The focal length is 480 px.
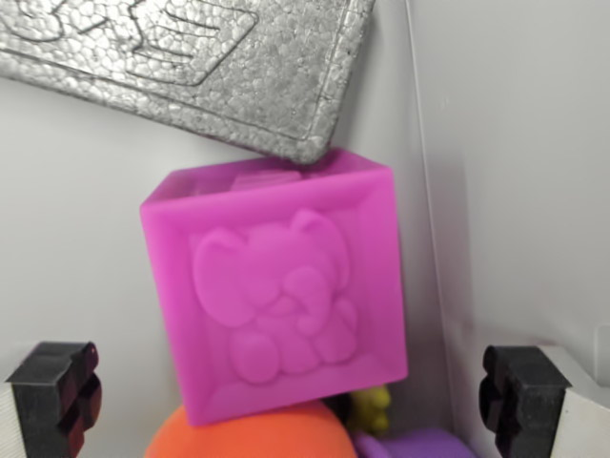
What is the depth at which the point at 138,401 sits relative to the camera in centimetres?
17.4

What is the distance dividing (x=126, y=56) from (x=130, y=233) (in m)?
0.060

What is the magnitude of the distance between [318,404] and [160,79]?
0.094 m

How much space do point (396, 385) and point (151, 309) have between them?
89 mm

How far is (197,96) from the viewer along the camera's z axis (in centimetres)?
12.0

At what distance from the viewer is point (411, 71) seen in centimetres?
14.0

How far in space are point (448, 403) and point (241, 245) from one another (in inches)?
4.17

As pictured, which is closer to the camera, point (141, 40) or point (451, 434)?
point (141, 40)

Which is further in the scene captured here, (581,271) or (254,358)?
(254,358)

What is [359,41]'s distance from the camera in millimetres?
118

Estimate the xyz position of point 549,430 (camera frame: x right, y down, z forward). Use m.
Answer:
(0.044, 0.037, 0.090)

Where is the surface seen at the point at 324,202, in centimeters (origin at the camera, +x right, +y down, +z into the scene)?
(0.3, -0.6, 10.5)

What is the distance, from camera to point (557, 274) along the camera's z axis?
95 mm

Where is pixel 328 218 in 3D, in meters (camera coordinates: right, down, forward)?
(0.004, -0.003, 0.107)

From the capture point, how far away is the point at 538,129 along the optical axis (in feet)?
0.300

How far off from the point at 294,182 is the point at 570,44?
0.182ft

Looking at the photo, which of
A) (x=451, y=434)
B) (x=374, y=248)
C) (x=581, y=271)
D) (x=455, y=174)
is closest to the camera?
(x=581, y=271)

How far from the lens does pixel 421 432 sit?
0.159 meters

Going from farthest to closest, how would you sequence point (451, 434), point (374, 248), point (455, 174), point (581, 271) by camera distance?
1. point (451, 434)
2. point (455, 174)
3. point (374, 248)
4. point (581, 271)

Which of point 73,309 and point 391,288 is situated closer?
point 391,288

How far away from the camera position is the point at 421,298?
16.0cm

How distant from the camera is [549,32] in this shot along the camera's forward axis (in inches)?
3.29

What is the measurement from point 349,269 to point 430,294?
0.059 meters
